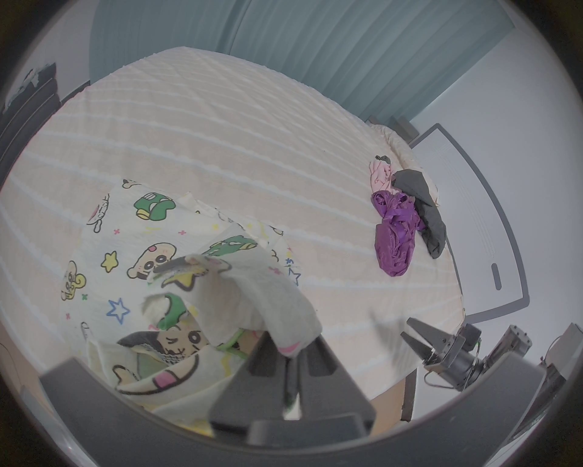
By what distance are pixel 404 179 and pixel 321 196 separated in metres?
0.338

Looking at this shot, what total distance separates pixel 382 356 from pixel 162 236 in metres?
0.421

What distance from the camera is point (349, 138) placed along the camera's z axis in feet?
1.991

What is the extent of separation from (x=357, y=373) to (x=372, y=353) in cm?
5.1

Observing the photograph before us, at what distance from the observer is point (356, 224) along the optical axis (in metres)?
0.356

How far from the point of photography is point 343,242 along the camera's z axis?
1.018 ft

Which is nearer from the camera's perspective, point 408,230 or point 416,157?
point 408,230

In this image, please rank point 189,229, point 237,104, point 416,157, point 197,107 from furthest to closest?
point 416,157 > point 237,104 > point 197,107 > point 189,229

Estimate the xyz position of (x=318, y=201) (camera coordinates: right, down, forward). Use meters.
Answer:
(0.059, -0.068, 0.326)

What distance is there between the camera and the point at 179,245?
0.156 metres

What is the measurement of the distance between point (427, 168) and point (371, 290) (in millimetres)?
1325

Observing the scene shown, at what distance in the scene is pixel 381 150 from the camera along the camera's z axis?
2.538 feet

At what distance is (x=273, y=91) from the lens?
1.643ft

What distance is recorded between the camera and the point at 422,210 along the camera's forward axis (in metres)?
0.479

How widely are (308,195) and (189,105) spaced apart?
37.2 centimetres

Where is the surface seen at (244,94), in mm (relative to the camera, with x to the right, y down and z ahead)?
(-152, -453, 399)

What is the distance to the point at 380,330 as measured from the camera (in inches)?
10.40

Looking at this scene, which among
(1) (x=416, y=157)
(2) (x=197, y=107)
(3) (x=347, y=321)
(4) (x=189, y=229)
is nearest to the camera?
(4) (x=189, y=229)

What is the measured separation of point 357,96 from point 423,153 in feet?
2.435

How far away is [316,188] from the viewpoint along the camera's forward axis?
1.122 ft

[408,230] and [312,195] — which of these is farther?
[408,230]

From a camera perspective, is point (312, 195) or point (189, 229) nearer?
point (189, 229)

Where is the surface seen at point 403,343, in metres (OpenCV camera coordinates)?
(0.268, 0.262, 0.278)
